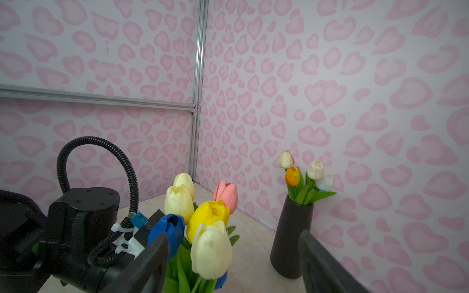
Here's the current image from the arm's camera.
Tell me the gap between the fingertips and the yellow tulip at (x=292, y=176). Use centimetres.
30.9
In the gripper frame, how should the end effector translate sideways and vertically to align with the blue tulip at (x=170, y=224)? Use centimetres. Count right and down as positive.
-7.8, 8.8
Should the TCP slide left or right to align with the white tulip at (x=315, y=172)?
right
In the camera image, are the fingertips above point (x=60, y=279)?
yes
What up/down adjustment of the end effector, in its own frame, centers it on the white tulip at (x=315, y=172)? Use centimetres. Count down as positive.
12.8
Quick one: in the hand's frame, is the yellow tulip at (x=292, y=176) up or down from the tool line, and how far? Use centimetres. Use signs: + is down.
13.5
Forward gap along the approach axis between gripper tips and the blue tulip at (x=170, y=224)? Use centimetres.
8.4
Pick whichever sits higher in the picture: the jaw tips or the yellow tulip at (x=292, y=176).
the yellow tulip at (x=292, y=176)
